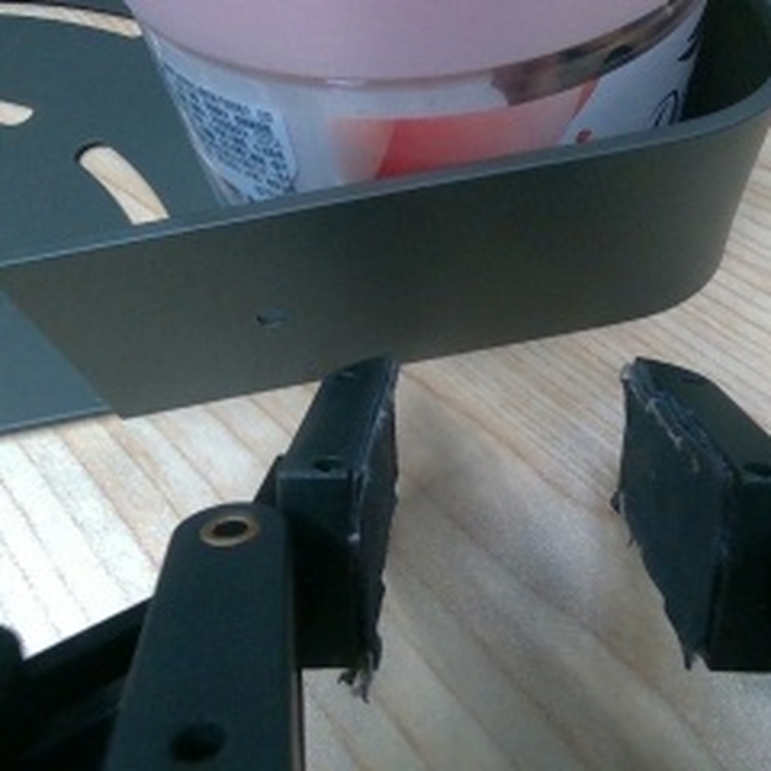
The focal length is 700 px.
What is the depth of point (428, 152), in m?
0.092
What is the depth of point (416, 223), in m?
0.097
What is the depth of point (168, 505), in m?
0.114
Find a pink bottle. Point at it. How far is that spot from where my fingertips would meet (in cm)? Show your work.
Where the fingertips would meet: pixel (496, 438), depth ≈ 11.2 cm
Pink bottle: pixel (335, 91), depth ≈ 8.5 cm
Forward = object depth − fingertip depth = 8.5 − 11.2 = -2.7 cm
Right of the fingertips ≈ -2.2 cm
Down from the fingertips ≈ -4.4 cm
Straight-line distance = √(forward² + right² + down²) = √((-2.7)² + (-2.2)² + (-4.4)²) = 5.6 cm
